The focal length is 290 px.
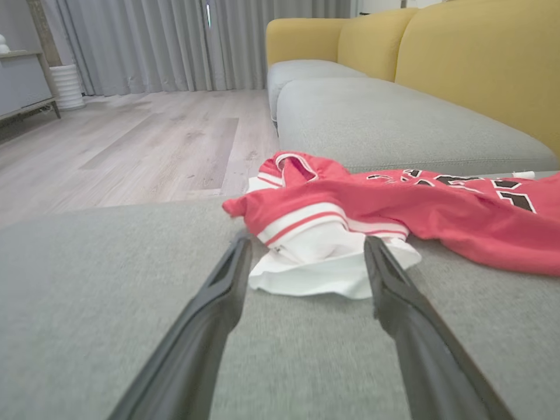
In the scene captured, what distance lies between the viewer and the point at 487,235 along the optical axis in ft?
0.710

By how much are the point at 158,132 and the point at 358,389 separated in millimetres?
2074

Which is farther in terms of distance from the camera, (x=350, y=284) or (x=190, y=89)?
(x=190, y=89)

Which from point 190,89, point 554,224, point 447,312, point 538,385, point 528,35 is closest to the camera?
point 538,385

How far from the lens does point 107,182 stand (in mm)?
1313

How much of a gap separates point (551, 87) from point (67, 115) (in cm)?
309.8

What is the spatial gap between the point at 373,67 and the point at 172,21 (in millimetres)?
2378

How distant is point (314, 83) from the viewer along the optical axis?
4.001 ft

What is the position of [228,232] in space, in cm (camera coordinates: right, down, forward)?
(-4.8, 2.2, 27.5)

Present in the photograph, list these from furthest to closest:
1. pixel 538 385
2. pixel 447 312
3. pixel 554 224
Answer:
pixel 554 224 > pixel 447 312 > pixel 538 385

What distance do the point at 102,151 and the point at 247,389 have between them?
1.854 m

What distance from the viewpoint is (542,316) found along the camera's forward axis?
16.1 cm

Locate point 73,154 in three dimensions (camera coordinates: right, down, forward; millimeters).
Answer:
(-1129, -304, 1654)

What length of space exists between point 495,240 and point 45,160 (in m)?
2.007

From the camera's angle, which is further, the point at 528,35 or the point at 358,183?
the point at 528,35

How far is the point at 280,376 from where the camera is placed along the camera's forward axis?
149 millimetres

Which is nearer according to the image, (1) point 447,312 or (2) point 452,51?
(1) point 447,312

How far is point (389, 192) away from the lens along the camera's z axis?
0.231 m

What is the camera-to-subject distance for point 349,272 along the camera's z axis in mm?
182

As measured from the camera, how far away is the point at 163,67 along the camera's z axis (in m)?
3.227

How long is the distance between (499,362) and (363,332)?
76 millimetres

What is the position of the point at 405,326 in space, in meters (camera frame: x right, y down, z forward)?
(0.032, 0.030, 0.069)

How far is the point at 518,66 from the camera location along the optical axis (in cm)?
69.5
